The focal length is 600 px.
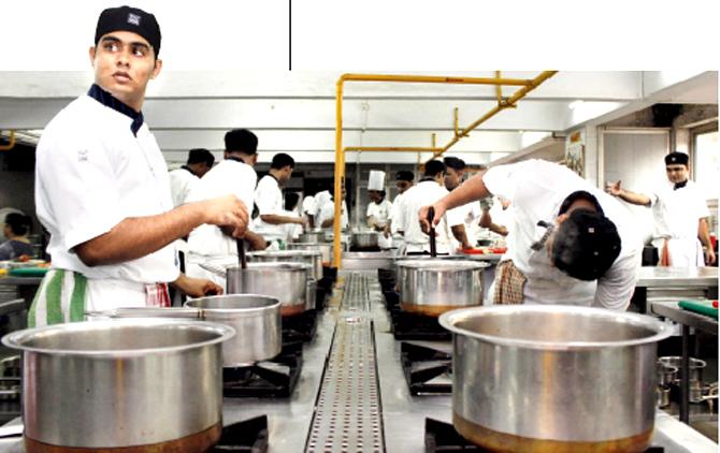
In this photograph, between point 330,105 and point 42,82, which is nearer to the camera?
point 42,82

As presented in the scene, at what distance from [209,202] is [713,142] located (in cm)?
740

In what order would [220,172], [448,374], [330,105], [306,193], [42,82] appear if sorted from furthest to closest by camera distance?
[306,193] → [330,105] → [42,82] → [220,172] → [448,374]

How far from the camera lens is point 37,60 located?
3.25 metres

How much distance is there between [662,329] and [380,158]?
1045 centimetres

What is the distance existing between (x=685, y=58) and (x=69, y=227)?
8.70 ft

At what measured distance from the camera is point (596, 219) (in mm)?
1253

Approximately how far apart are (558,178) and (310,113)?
5.47 m

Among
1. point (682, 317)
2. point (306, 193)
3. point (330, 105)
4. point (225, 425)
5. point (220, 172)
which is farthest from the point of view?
point (306, 193)

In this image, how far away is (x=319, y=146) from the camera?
29.1 ft

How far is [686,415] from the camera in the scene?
8.57 feet

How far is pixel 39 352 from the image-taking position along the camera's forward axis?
2.06 ft

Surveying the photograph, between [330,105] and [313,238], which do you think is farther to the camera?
[330,105]

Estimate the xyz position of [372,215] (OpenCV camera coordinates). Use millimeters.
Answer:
(187, -171, 9109)

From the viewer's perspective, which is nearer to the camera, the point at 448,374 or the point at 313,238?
the point at 448,374

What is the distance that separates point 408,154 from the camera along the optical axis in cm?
1097

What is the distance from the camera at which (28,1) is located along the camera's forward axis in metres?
2.47

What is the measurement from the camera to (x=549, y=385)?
648 millimetres

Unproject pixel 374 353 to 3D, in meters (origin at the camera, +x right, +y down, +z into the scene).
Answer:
(0.03, 0.30, 1.40)

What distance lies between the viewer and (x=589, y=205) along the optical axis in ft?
4.80

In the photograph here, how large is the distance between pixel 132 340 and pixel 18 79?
530 cm

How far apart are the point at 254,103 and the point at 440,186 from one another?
2.90m

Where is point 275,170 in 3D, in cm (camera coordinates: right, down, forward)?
(-66, -44, 474)
